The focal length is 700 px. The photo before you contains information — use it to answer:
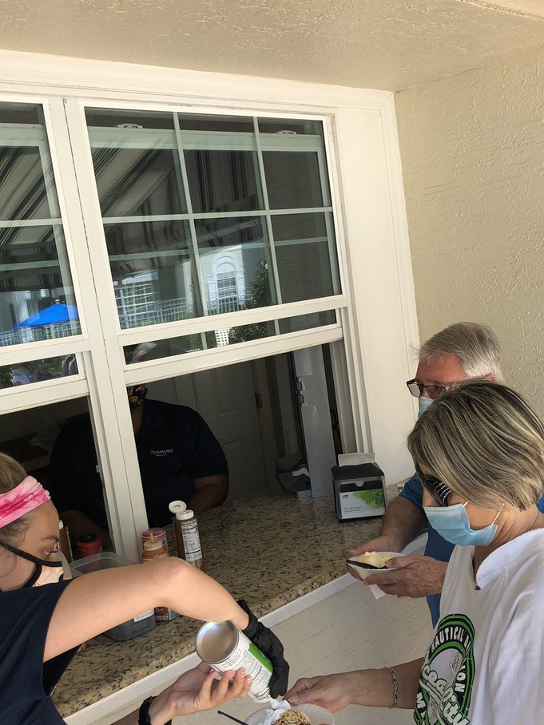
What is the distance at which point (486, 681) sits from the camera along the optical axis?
3.62 ft

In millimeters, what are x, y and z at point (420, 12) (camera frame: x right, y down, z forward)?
(371, -874, 1805)

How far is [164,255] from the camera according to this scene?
2016mm

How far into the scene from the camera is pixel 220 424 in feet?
14.9

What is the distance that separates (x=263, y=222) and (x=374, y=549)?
3.55 ft

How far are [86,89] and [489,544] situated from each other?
146 cm

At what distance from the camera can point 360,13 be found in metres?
1.74

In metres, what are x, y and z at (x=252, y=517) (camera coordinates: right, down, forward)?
(-0.07, 0.57, 2.55)

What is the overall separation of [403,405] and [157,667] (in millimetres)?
1420

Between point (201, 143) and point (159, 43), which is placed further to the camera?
point (201, 143)

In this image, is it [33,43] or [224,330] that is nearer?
[33,43]

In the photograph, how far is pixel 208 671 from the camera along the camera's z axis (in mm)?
1297

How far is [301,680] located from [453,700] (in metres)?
0.46

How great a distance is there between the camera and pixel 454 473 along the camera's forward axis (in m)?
1.16

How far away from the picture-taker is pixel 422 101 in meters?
2.59

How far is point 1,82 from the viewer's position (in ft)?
5.48

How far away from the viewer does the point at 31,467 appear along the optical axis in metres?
3.98

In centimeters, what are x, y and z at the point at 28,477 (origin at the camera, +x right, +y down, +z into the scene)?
(-42, 20, 118)

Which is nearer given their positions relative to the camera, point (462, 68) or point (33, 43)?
point (33, 43)

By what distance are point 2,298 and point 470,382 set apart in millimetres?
1118

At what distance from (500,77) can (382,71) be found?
0.40 metres

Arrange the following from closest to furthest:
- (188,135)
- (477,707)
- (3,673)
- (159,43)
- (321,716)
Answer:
1. (3,673)
2. (477,707)
3. (321,716)
4. (159,43)
5. (188,135)

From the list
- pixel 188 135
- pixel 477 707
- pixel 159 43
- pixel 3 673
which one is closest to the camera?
pixel 3 673
